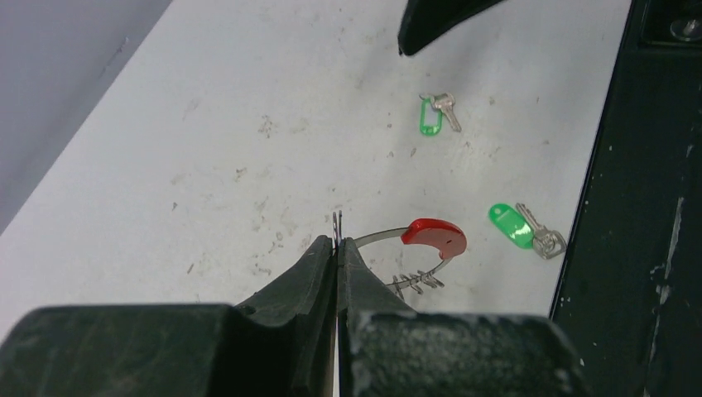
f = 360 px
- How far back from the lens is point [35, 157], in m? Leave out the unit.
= 0.562
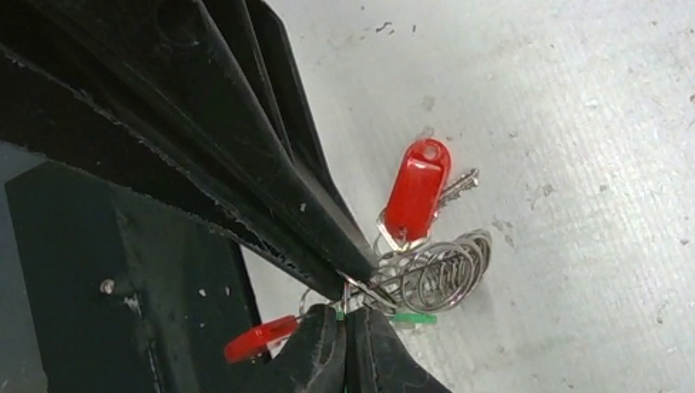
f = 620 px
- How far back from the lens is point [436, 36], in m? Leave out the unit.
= 0.308
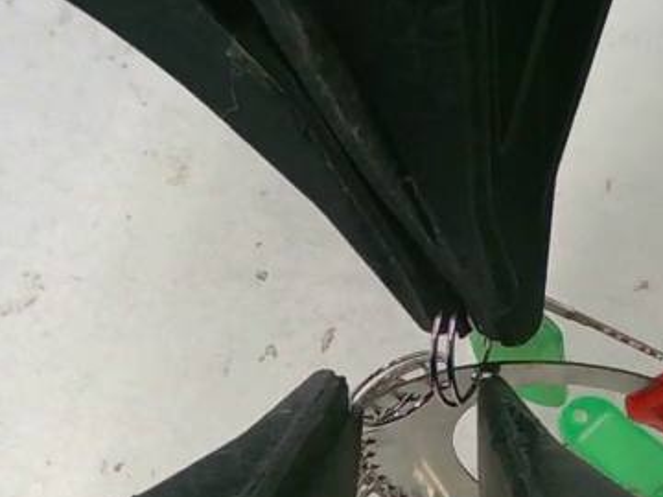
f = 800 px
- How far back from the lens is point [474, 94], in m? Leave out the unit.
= 0.090
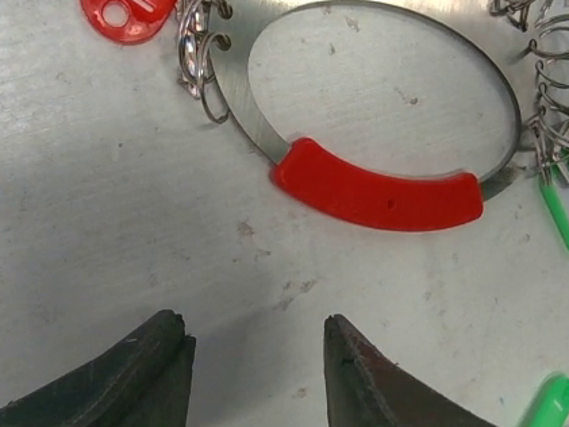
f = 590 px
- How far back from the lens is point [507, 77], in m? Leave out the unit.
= 0.213
